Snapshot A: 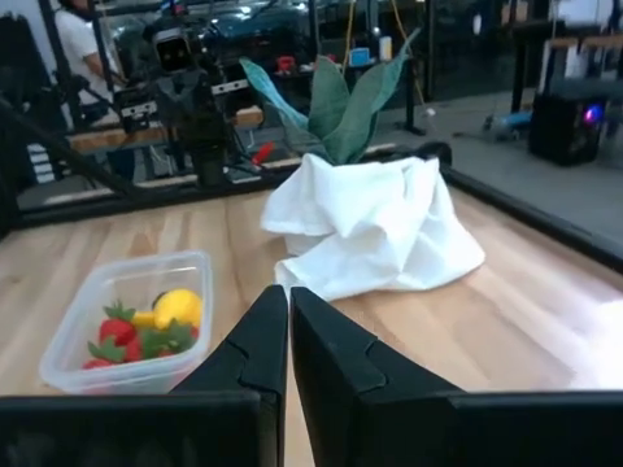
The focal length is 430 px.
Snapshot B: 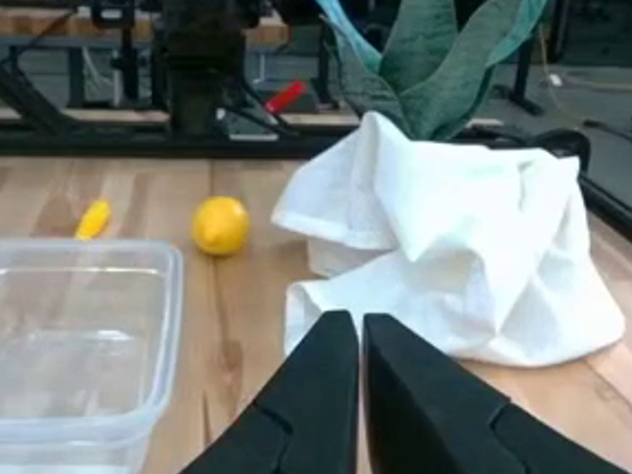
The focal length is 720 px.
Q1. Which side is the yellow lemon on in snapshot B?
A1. left

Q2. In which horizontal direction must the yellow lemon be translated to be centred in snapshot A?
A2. right

